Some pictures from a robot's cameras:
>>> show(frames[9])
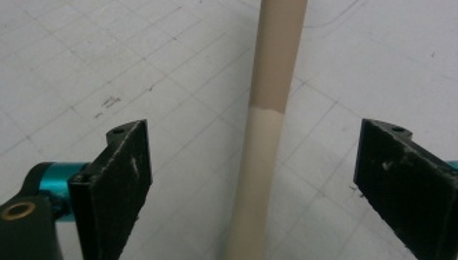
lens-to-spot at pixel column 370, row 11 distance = 7.9 in
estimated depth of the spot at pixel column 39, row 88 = 6.1 in
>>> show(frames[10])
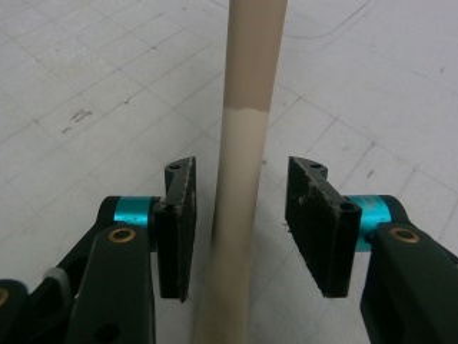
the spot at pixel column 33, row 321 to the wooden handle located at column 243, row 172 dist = 2.3 in
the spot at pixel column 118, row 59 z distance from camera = 6.1 in
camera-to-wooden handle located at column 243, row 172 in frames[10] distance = 3.5 in
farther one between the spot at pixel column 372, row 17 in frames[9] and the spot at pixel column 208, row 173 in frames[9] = The spot at pixel column 372, row 17 in frames[9]
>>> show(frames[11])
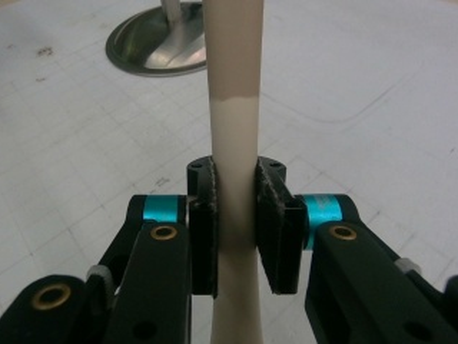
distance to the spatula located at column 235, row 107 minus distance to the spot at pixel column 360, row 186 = -4.4 in
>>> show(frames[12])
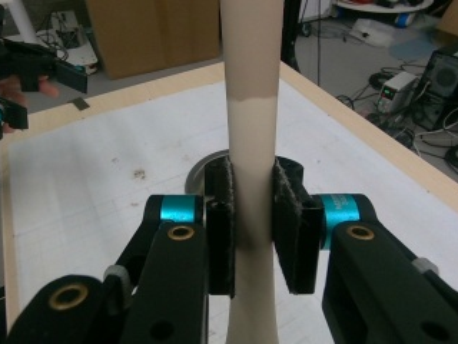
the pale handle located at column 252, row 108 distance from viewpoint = 3.3 in
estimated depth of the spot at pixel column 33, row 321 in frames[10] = 2.0 in
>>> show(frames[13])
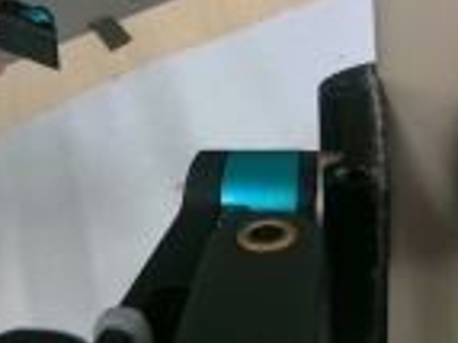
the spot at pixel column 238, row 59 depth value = 21.3 in
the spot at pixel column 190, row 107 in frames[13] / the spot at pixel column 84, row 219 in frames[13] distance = 4.3 in
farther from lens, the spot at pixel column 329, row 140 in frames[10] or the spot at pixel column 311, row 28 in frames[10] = The spot at pixel column 311, row 28 in frames[10]
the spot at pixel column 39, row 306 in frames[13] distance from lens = 17.8 in
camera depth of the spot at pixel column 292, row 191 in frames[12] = 3.2 in
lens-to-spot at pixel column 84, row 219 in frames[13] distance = 19.1 in
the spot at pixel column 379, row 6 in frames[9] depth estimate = 8.0 in
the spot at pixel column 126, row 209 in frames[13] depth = 18.9 in
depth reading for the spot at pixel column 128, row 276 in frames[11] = 2.1 in
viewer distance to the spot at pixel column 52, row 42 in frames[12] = 82.4 in
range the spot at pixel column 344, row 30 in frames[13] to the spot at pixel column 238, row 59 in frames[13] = 3.3 in
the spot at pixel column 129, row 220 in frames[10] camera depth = 3.0 in
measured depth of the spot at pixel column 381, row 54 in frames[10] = 6.9 in
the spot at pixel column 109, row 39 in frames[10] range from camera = 6.4 in
